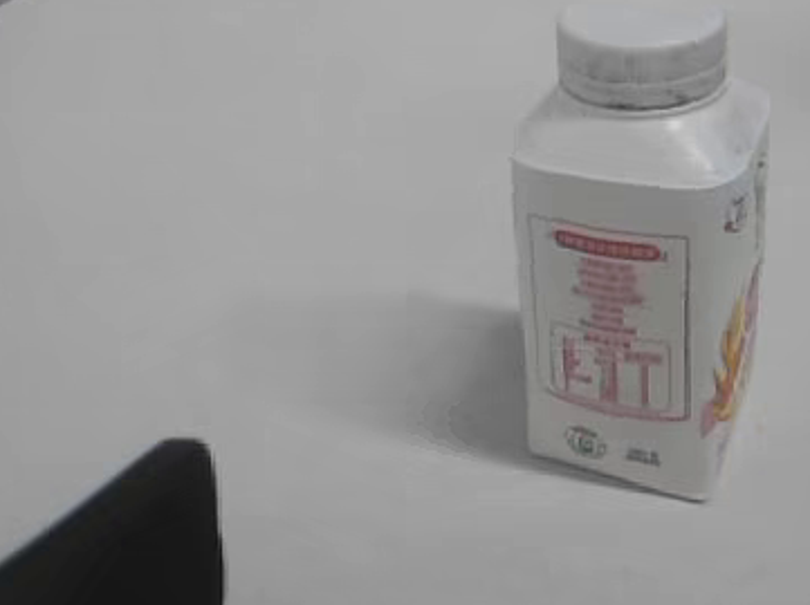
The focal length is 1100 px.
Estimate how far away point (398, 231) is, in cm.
42.3
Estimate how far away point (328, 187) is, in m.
0.452
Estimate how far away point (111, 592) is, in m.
0.093
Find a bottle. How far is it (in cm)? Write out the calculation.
Position in the image: (640, 303)
Endpoints: (629, 482), (647, 1)
Span in the image = √((647 − 629)² + (482 − 1)²) = 481 px
Physical span ≈ 13.7 cm
Depth = focal length × physical span ÷ span in the image = 1100 × 13.7 ÷ 481 = 31.3 cm
